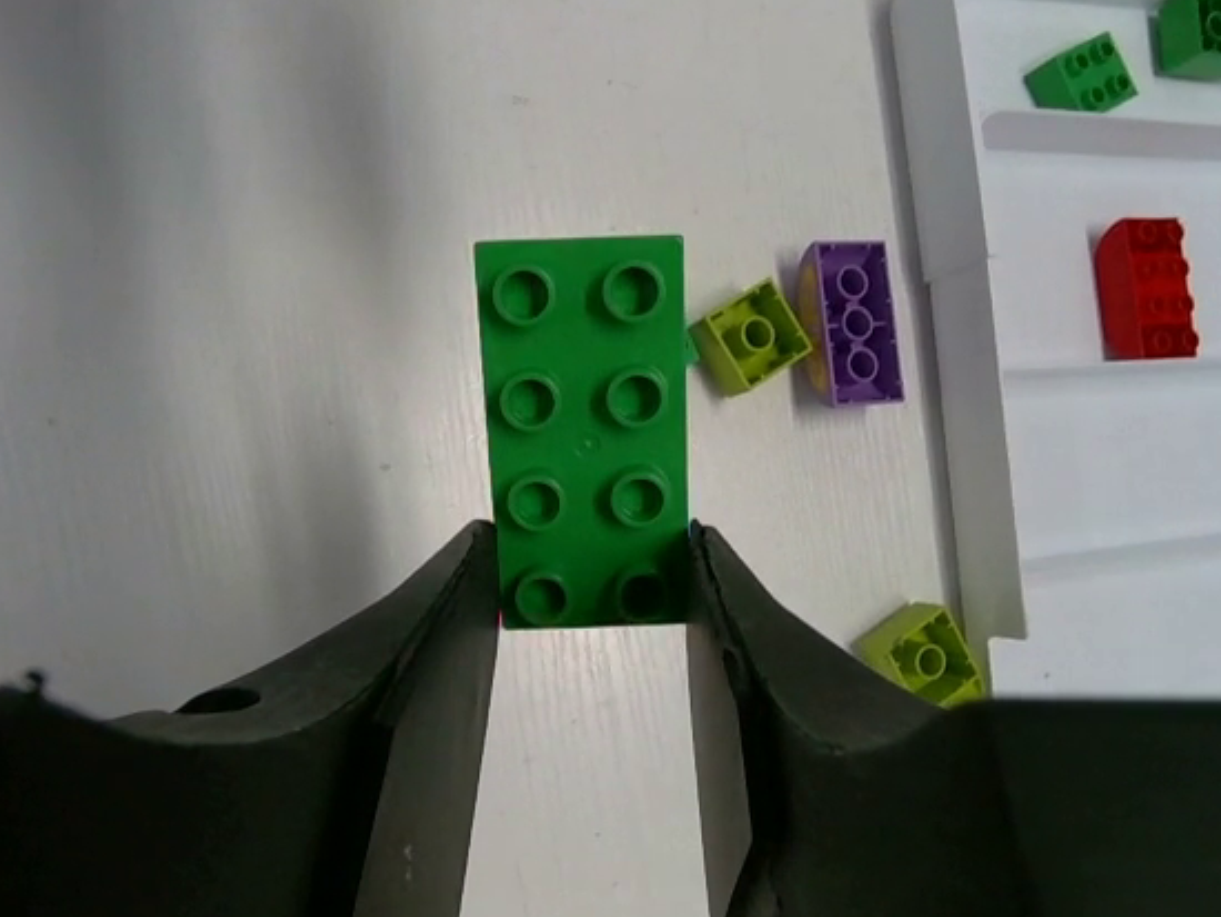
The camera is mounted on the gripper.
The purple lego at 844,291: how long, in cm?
6.3 centimetres
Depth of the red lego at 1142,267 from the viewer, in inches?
14.7 inches
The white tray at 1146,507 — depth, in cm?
38.9 centimetres
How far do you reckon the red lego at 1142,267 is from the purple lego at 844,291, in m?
0.147 metres
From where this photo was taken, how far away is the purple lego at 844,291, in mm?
331 millimetres
